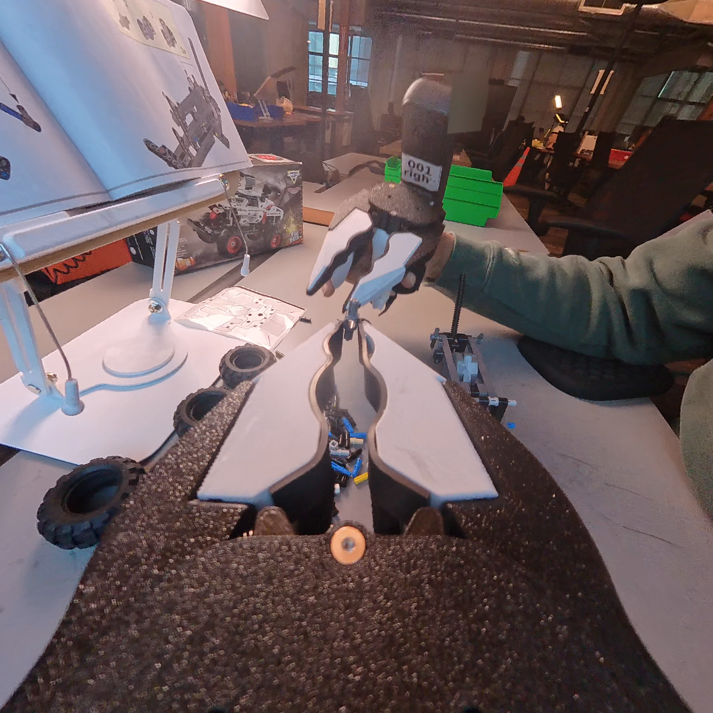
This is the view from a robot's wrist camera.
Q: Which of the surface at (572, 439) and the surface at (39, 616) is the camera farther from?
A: The surface at (572, 439)
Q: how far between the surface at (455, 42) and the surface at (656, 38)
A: 2800mm
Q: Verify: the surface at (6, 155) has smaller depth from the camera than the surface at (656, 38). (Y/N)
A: Y
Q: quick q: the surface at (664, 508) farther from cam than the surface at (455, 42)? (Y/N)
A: N
